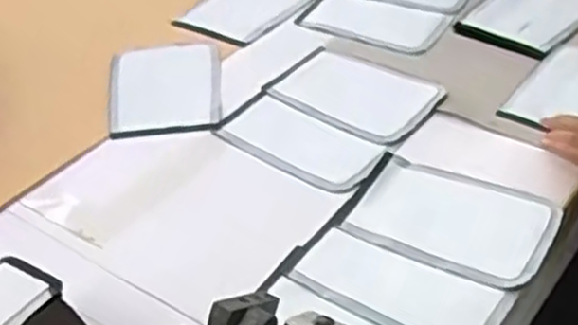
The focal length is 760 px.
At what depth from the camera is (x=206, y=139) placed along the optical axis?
32.40 inches

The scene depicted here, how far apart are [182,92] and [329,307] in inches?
14.56

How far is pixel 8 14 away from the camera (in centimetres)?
109.5

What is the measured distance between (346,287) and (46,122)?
0.485 meters

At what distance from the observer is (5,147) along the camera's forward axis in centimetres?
89.9

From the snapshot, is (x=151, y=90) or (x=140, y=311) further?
(x=151, y=90)

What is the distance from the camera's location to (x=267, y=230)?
71.9cm

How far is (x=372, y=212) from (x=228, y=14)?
42.9cm

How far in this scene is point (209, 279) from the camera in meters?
0.696

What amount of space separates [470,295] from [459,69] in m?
0.360

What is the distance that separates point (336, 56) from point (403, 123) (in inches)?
6.43

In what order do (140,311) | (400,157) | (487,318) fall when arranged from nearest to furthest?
(487,318)
(140,311)
(400,157)

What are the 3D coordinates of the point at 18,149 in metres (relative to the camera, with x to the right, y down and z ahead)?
(-0.322, -0.016, 0.909)

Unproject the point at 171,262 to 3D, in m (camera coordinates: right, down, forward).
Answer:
(-0.111, 0.095, 0.715)

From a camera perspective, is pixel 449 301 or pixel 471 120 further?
pixel 471 120

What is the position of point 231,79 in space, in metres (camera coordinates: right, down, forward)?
(-0.069, -0.100, 0.921)

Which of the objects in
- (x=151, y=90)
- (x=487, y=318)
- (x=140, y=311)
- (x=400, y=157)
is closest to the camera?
(x=487, y=318)

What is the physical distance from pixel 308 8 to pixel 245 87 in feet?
0.634

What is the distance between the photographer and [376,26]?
999mm

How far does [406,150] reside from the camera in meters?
0.798

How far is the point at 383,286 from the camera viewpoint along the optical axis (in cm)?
65.3

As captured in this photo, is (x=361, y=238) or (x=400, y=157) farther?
(x=400, y=157)

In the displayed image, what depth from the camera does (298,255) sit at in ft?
2.251
